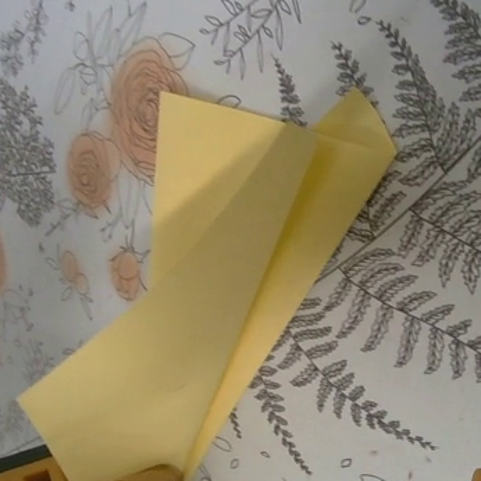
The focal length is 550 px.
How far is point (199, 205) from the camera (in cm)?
16.4
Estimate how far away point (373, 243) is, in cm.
13.1
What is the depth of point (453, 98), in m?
0.112
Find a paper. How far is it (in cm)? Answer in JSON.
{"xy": [259, 199], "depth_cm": 12.8}
